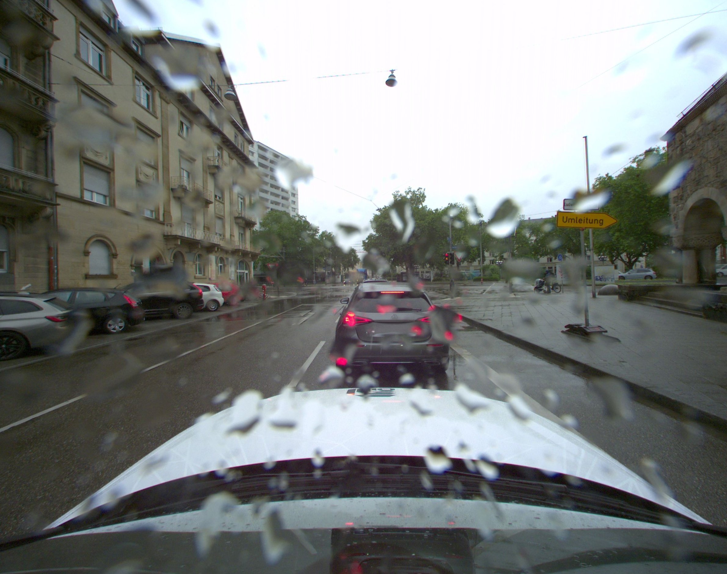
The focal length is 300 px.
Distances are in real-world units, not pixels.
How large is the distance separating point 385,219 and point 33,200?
59.8 m

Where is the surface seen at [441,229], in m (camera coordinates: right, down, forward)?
(15.54, -11.47, 58.87)

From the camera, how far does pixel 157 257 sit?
20.5 metres

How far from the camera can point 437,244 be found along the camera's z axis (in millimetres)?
58324

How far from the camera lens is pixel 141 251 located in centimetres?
1894

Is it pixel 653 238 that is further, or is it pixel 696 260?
pixel 696 260

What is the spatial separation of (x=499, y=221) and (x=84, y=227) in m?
19.0

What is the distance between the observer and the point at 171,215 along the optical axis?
847 inches

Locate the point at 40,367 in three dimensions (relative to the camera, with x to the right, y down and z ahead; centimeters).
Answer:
(-746, 183, 699)

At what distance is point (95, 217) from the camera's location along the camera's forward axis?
15495 millimetres

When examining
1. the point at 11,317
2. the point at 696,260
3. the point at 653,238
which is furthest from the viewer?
the point at 696,260

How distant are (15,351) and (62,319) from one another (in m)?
0.96

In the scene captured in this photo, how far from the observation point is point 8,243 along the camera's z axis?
11964 mm

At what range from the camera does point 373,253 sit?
216 ft

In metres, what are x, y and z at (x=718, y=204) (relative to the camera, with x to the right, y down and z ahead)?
(11.29, -2.59, 9.18)

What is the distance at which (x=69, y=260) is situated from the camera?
14176 millimetres

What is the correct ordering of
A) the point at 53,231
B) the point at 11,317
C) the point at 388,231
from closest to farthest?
the point at 11,317 < the point at 53,231 < the point at 388,231

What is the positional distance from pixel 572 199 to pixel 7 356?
1292 centimetres

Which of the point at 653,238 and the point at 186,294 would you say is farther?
the point at 186,294

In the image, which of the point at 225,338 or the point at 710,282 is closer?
the point at 225,338

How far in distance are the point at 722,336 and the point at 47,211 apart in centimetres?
2135

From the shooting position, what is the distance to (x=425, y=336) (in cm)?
425

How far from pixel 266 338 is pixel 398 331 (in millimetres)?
4715
